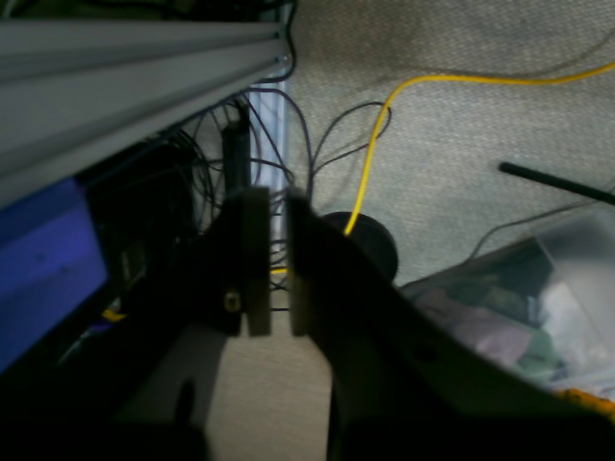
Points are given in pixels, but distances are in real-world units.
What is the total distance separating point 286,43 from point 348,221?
34.1 centimetres

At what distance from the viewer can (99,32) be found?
161mm

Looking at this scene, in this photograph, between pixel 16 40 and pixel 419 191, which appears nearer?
pixel 16 40

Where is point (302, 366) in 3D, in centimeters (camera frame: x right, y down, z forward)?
(-1.6, 37.8, 97.7)

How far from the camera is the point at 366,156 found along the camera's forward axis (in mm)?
650

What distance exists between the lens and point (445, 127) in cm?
61.1

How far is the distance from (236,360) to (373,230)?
1.924 ft

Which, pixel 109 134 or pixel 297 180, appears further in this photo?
pixel 297 180

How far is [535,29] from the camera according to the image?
20.78 inches

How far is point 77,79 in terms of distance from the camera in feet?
0.496

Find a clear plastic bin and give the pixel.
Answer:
(582, 289)

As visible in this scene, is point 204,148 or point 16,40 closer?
point 16,40

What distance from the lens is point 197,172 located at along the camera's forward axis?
68.9 centimetres

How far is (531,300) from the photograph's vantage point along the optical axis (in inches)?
26.18

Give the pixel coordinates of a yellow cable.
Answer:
(377, 129)

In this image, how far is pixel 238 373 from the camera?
3.413 ft

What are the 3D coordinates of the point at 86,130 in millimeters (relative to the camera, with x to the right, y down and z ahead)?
(-108, -49, 161)

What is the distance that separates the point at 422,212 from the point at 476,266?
156 millimetres
